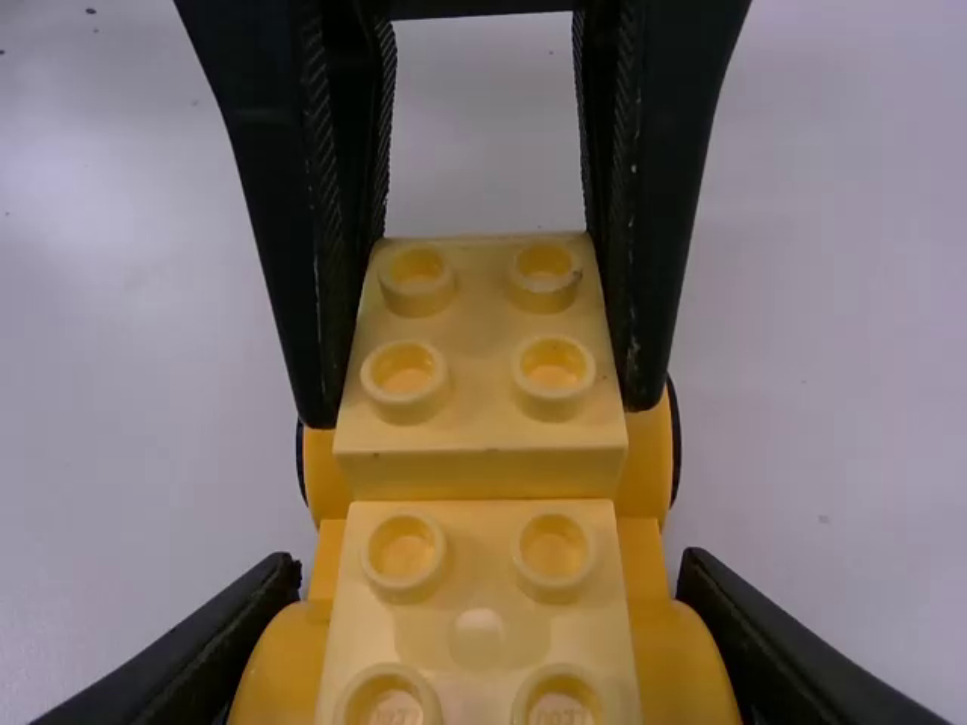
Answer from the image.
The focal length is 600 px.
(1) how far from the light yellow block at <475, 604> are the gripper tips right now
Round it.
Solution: around 3 centimetres
